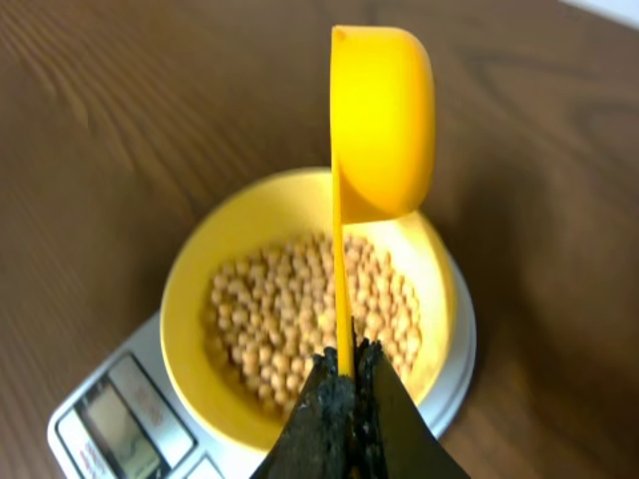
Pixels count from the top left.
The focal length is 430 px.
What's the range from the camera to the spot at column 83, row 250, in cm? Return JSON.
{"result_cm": 30.5}
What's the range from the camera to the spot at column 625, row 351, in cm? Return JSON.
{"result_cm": 21.8}
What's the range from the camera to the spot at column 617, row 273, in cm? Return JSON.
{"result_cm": 23.8}
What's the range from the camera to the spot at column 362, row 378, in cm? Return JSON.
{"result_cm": 8.2}
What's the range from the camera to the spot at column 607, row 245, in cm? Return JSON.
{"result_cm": 24.6}
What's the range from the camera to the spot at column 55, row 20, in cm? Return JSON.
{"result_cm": 44.6}
